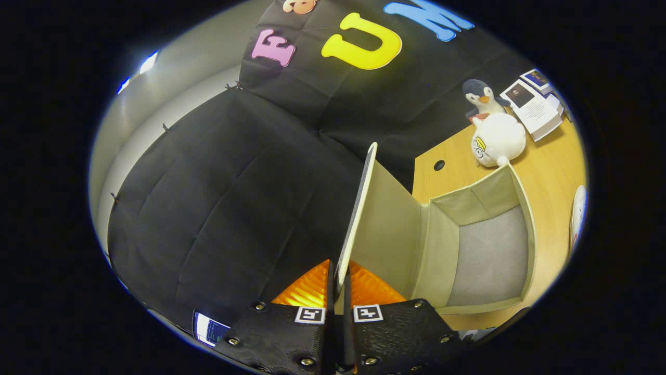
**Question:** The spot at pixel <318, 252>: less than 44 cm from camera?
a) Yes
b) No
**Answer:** b) No

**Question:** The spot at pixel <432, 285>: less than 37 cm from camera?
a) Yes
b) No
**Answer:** a) Yes

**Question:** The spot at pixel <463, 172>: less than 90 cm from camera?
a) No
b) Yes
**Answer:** b) Yes

